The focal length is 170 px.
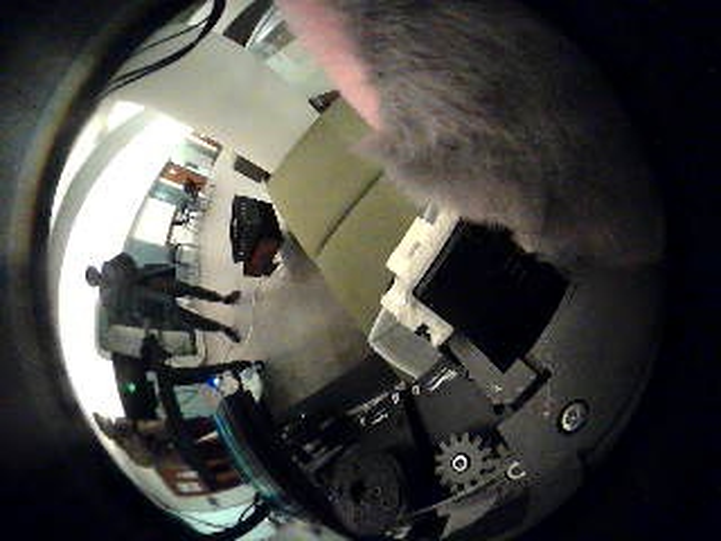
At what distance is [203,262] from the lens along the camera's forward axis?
8.981 feet

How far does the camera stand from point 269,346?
4.009ft

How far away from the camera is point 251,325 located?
138.8 centimetres

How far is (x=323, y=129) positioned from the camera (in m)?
0.602

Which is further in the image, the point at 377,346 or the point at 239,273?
the point at 239,273

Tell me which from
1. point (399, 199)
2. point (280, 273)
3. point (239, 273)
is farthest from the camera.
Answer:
point (239, 273)

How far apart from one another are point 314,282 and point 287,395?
0.945 m

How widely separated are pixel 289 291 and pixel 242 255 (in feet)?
1.364

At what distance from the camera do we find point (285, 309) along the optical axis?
3.860 feet

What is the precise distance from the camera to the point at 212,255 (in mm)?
2403

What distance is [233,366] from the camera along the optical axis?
36.76 inches

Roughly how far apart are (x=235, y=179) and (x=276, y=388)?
339.4cm

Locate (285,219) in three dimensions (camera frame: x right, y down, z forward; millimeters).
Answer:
(-280, -180, 618)

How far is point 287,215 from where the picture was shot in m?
0.612

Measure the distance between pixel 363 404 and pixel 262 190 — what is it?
2157 millimetres

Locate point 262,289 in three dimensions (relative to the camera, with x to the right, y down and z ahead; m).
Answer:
(-0.829, 0.209, 1.364)

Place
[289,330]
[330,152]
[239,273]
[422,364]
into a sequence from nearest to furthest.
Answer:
[422,364], [330,152], [289,330], [239,273]

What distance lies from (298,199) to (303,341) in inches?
35.16

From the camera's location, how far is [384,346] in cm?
18.5

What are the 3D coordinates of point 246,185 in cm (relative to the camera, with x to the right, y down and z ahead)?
(-161.1, -117.1, 205.8)

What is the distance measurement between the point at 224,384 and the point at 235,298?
994mm

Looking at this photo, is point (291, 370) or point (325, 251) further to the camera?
point (291, 370)

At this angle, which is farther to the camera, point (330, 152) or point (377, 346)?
point (330, 152)
